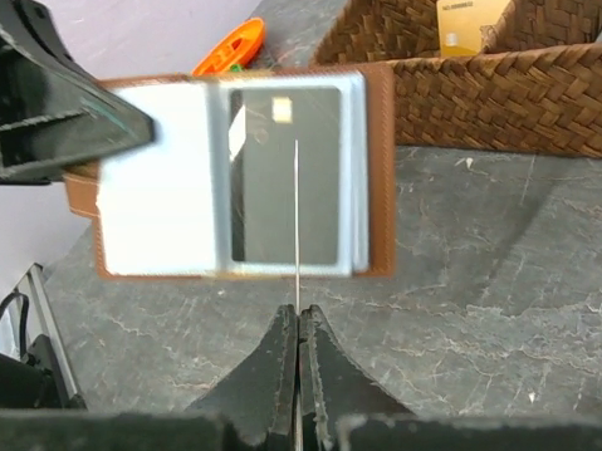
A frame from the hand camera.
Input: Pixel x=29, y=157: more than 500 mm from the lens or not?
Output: No.
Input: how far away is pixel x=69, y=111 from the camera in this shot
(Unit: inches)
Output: 10.8 in.
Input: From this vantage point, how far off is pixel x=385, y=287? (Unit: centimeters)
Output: 33.6 cm.
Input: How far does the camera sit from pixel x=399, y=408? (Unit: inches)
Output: 3.1 in.
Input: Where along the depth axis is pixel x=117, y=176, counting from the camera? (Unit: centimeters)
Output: 27.6 cm.
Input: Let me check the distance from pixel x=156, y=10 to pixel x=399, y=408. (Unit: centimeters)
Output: 80.7 cm.
